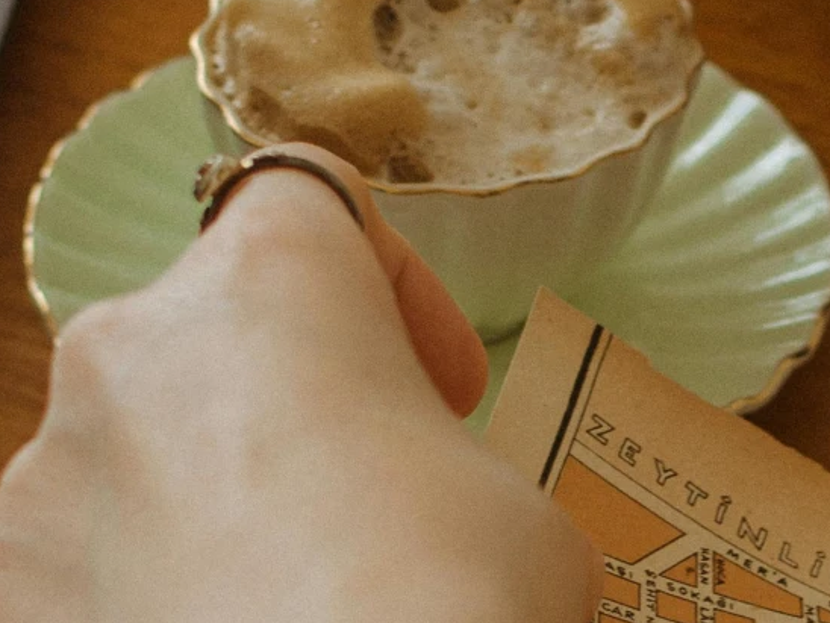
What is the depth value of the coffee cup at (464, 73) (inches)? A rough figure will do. 25 inches
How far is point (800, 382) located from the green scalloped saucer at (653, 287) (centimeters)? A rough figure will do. 3 centimeters
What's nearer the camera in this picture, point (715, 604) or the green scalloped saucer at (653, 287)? Point (715, 604)
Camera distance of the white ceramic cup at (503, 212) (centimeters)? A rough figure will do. 62 centimeters
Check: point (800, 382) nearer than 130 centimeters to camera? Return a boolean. True
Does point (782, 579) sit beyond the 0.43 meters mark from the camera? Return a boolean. True
